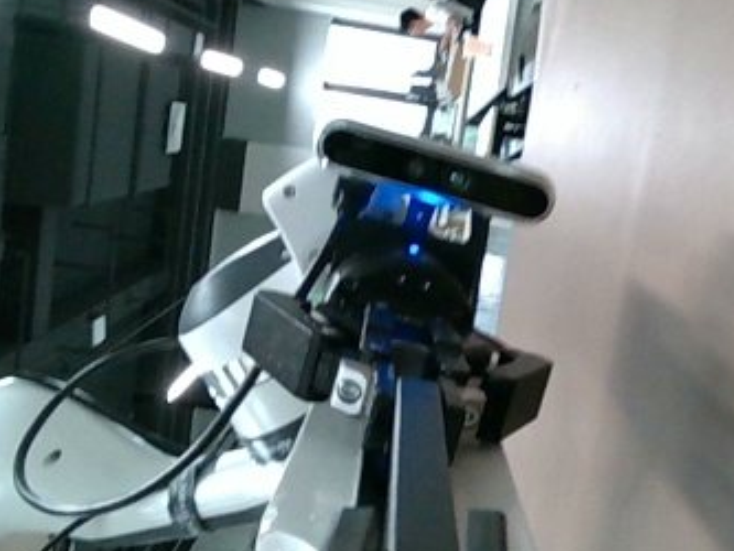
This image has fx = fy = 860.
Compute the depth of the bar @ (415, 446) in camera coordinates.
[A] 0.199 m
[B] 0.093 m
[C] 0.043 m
A
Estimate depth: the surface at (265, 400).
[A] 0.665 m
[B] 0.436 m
B
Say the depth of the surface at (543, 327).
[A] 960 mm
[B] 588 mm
A
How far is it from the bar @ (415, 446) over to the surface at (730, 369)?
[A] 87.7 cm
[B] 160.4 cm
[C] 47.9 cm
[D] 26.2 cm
D
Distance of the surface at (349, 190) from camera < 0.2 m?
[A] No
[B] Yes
A
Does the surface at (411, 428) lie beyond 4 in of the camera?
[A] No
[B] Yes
B
